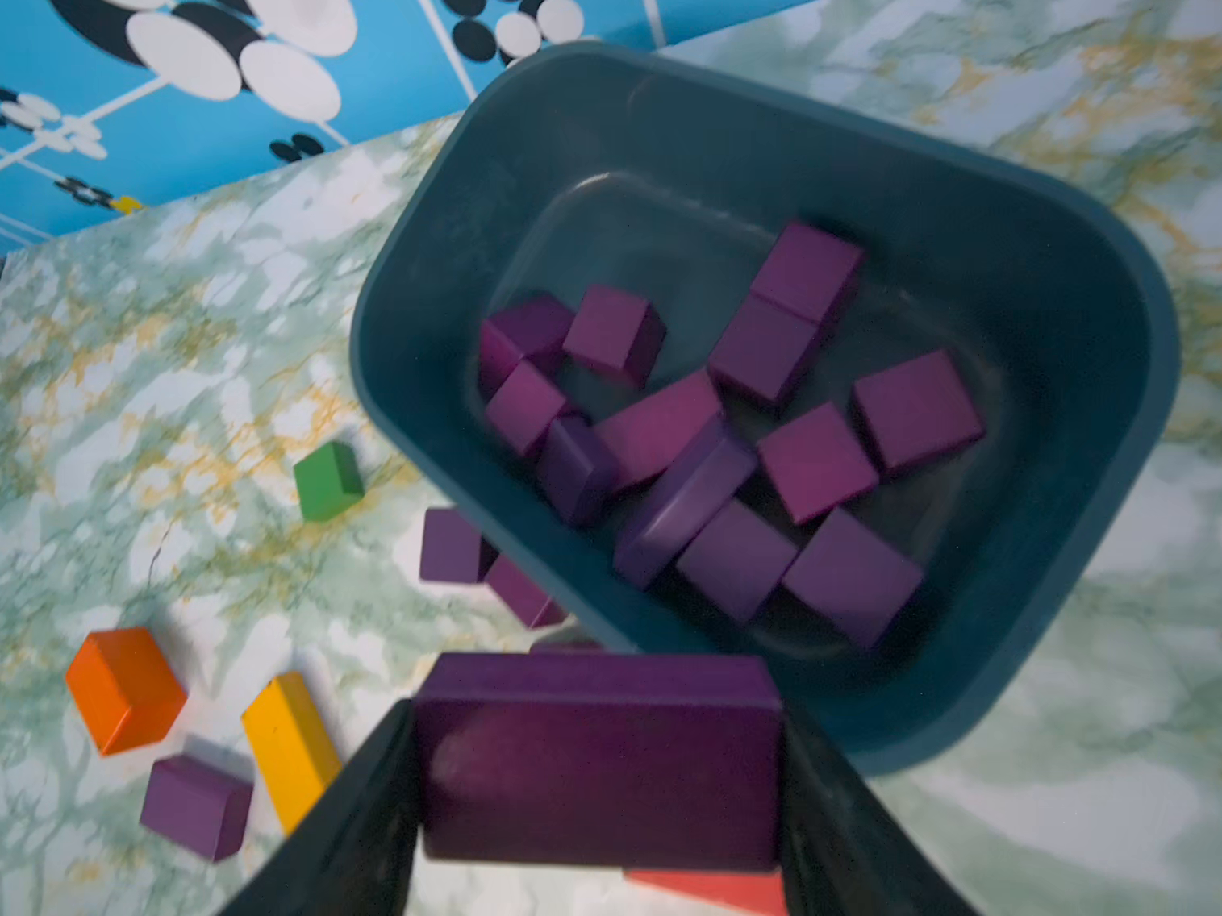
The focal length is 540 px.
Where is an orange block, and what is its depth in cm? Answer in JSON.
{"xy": [126, 692], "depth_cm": 27.8}
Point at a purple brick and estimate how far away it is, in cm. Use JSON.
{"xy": [588, 759], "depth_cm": 8.3}
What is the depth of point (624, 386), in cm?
24.1
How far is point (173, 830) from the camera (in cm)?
26.2
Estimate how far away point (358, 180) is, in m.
0.343
